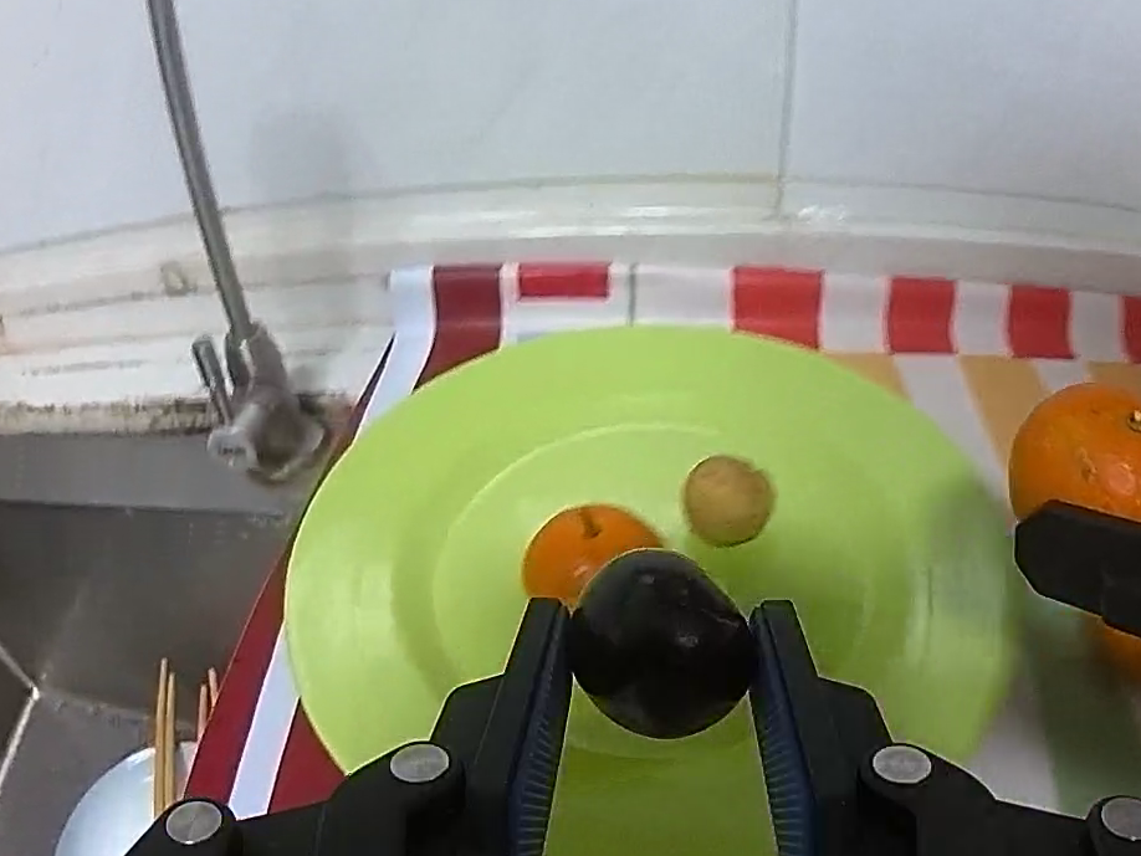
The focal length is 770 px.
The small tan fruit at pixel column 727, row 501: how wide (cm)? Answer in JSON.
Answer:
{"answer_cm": 2.9}
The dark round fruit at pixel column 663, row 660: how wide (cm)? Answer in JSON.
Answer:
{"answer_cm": 3.0}
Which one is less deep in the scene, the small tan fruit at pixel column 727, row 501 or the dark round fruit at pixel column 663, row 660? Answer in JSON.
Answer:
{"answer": "dark round fruit"}
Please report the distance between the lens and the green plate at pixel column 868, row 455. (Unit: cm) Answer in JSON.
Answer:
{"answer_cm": 26.1}
